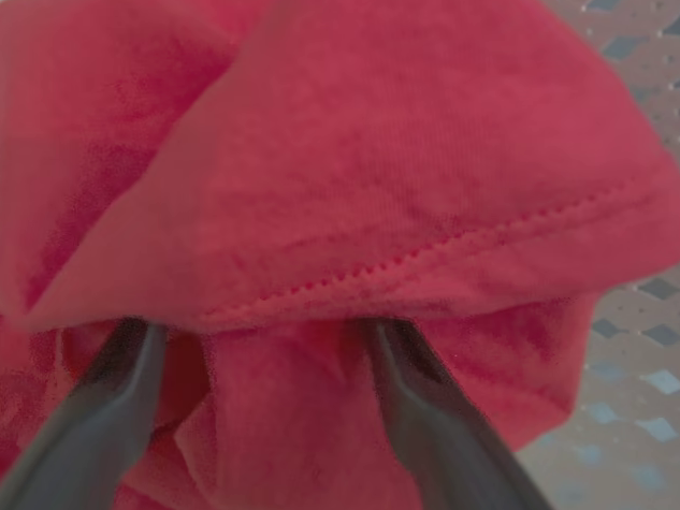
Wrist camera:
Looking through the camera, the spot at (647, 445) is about 14 cm away.
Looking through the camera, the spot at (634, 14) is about 12 cm away.
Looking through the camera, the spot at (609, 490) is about 14 cm away.
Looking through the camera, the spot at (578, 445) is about 15 cm away.
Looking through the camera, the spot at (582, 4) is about 13 cm away.
